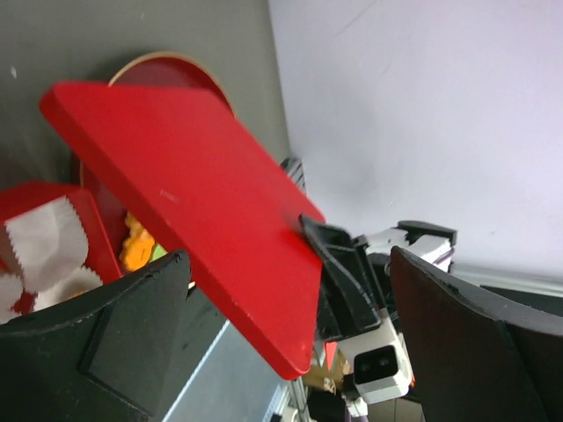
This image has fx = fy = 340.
How far off is point 66,28 from whoever took this picture (cm)? Number only. Answer: 31.5
Which of the two, point 309,180 or point 84,328, is further from the camera? Answer: point 309,180
distance camera point 286,298
Answer in cm. Number only. Answer: 21.7
Where along the depth axis is point 520,293, counting from the camera (cm)? Number only. Answer: 84.6
How far into the scene is point 477,41, counting from the camera (cm)? Number only. Answer: 60.7
What distance separates point 405,29 from the camera (cm)? Number only. Answer: 64.0
